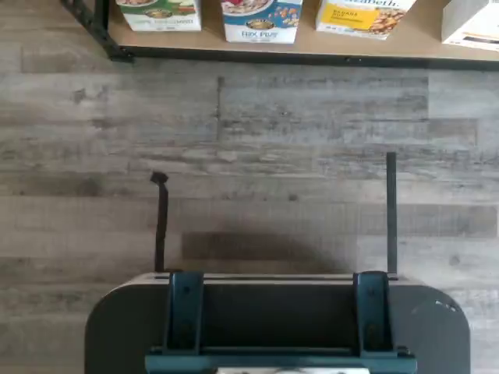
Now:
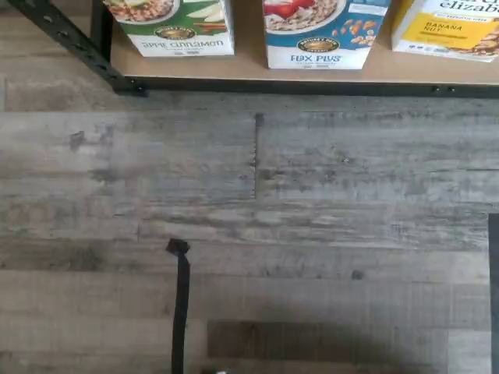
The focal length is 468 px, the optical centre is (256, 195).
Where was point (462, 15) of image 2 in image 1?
[354, 5]
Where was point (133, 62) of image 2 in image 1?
[125, 35]
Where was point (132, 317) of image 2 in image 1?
[124, 231]
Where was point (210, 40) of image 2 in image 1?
[183, 19]
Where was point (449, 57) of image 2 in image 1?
[355, 35]
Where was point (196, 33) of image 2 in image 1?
[173, 14]
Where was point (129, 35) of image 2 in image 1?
[124, 14]
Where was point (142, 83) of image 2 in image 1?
[131, 52]
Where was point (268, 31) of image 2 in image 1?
[224, 13]
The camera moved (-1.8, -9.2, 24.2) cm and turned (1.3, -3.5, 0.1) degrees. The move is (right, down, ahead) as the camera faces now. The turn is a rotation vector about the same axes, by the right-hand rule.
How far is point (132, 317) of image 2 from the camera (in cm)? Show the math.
In image 1: (124, 231)
Lens distortion: small
With the camera's turn undone = (124, 231) rotated by (-1.3, 3.5, -0.1) degrees = (154, 241)
Parallax in y = 241 − 317 = -76 px
Pixels from centre = 241 − 195 = 46 px
Depth = (focal length × move down − pixels from centre × move ahead) ÷ parallax = (468 × (-9.2) − 46 × 24.2) ÷ (-76) = (-4305.6 − 1113.2) ÷ (-76) = -5418.8 ÷ (-76) = 71.3 cm
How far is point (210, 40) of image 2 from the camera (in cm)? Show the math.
In image 1: (183, 19)
Lens distortion: small
With the camera's turn undone = (183, 19) rotated by (-1.3, 3.5, -0.1) degrees = (212, 32)
Parallax in y = 32 − 40 = -8 px, too small to triangulate
Estimated depth ≈ 59.0 cm
